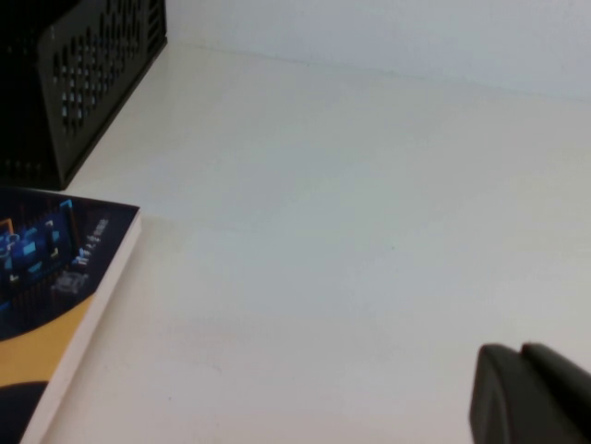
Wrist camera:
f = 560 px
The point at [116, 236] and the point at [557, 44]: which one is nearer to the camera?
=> the point at [116, 236]
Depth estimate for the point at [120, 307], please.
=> about 31.1 centimeters
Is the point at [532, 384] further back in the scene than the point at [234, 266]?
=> no
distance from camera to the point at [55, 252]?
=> about 29.8 centimeters
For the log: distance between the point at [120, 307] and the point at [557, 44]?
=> about 47.2 centimeters
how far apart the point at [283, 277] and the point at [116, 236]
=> about 10.0 centimeters
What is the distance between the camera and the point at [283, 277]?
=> about 34.3 centimeters
